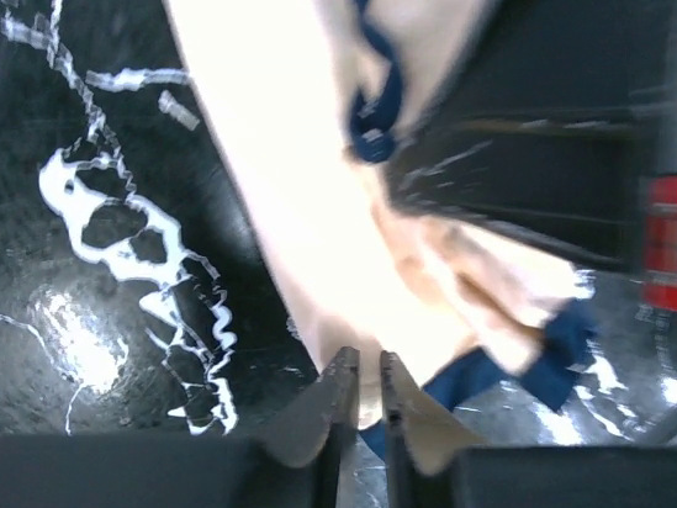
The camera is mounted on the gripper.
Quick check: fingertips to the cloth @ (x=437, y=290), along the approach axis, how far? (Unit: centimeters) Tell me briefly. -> The axial distance from the jaws to the cloth @ (x=437, y=290) is 2.2 cm.
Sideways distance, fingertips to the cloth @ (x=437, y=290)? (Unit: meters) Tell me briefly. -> Taken left-right from the claw, the cloth @ (x=437, y=290) is located 0.021 m right.
